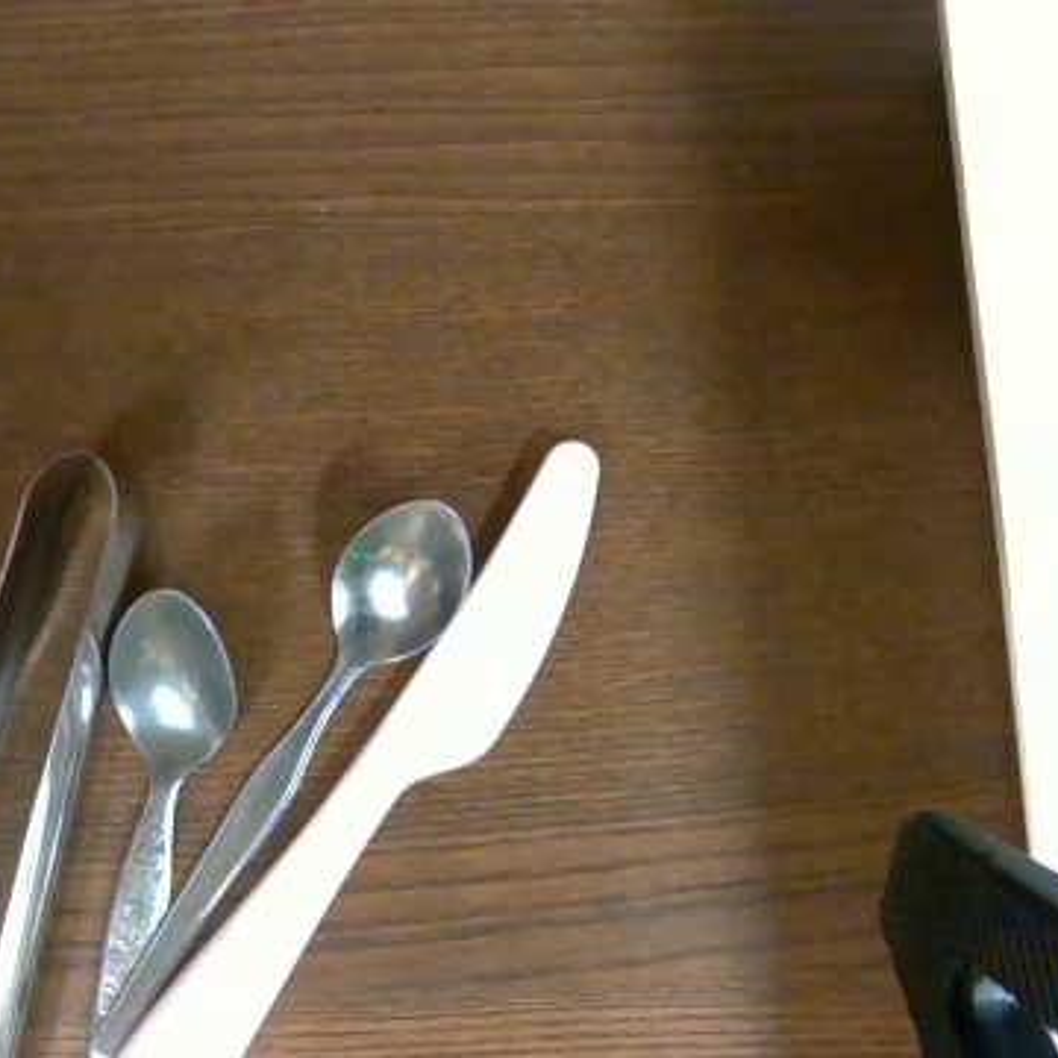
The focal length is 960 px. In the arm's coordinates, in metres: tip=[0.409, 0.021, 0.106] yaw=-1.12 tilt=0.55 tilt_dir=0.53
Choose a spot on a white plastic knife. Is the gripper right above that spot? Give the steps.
White plastic knife: at (448, 718)
Going straight down, the gripper lands at: (458, 736)
Offset right in the picture ≈ -0.001 m
Offset up in the picture ≈ 0.004 m
Picture right, in the arm's axes = (cos(yaw), sin(yaw)) = (cos(-1.12), sin(-1.12)) = (0.436, -0.900)
Picture up, in the arm's axes = (-sin(yaw), cos(yaw)) = (0.900, 0.436)
Move = offset right × picture right + offset up × picture up = -0.001 × (0.436, -0.900) + 0.004 × (0.900, 0.436) = (0.003, 0.003) m
New position = tip + move = (0.409, 0.021) + (0.003, 0.003) = (0.412, 0.024) m
Distance to move = √(0.003² + 0.003²) = 0.004 m
Lined up (within 0.02 m)? 0.004 < 0.02, so yes
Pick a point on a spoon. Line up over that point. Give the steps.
Spoon: at (166, 665)
Going straight down, the gripper lands at: (458, 736)
Offset right in the picture ≈ -0.059 m
Offset up in the picture ≈ 0.015 m
Picture right, in the arm's axes = (cos(yaw), sin(yaw)) = (cos(-1.12), sin(-1.12)) = (0.436, -0.900)
Picture up, in the arm's axes = (-sin(yaw), cos(yaw)) = (0.900, 0.436)
Move = offset right × picture right + offset up × picture up = -0.059 × (0.436, -0.900) + 0.015 × (0.900, 0.436) = (-0.012, 0.060) m
New position = tip + move = (0.409, 0.021) + (-0.012, 0.060) = (0.397, 0.081) m
Distance to move = √((-0.012)² + 0.060²) = 0.061 m
Lined up before moving (within 0.02 m)? 0.061 ≥ 0.02, so no
